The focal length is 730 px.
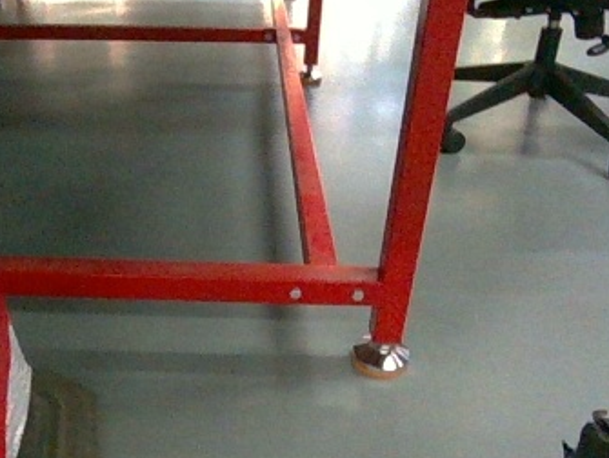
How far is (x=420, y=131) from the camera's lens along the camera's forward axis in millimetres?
858

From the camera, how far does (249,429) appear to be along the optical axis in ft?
2.96

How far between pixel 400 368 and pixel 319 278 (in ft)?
0.61

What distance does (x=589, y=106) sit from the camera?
1.76 metres

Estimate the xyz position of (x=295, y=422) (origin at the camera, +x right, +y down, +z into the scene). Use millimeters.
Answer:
(-12, 247, 922)

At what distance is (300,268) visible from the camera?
3.212ft

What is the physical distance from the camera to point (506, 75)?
76.25 inches

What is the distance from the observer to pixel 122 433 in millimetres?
873

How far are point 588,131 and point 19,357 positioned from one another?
1.63 metres

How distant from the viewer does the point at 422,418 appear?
95.1 centimetres

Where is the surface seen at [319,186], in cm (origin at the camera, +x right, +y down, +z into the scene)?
(2.1, -6.9, 121.3)

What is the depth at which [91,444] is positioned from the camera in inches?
32.12

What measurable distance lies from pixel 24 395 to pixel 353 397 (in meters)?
0.43

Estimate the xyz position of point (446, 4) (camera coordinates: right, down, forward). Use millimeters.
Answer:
(142, -230, 788)

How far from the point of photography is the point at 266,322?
1.11 meters
